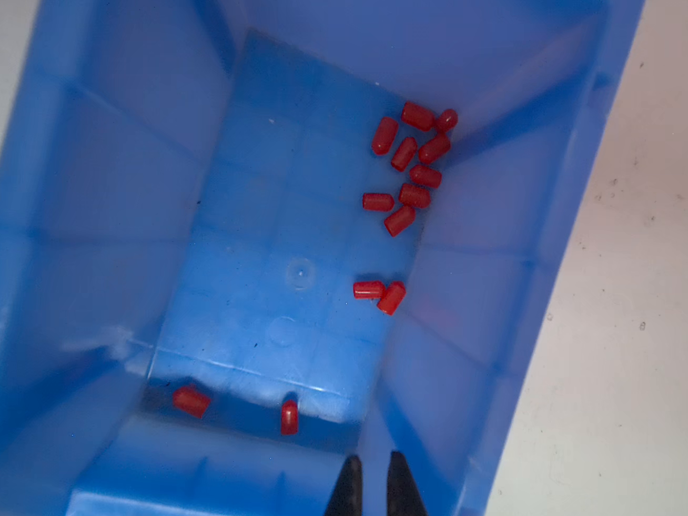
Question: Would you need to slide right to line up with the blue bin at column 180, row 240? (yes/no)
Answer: no

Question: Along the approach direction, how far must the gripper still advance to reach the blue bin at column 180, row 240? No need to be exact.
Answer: 0.11 m more.

